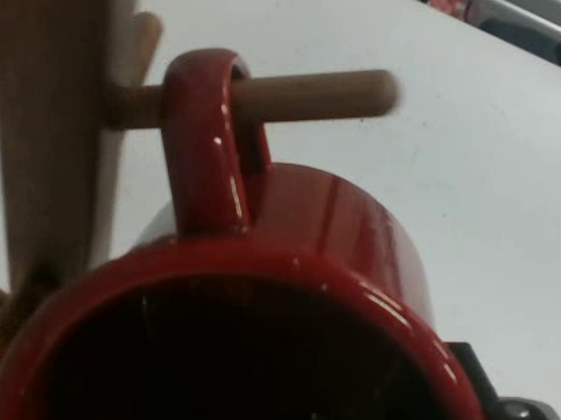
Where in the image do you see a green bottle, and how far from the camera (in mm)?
I can't see the green bottle here.

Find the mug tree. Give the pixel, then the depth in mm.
(47, 117), 165 millimeters

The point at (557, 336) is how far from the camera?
504 millimeters

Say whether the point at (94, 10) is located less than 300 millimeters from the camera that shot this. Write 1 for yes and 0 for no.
1

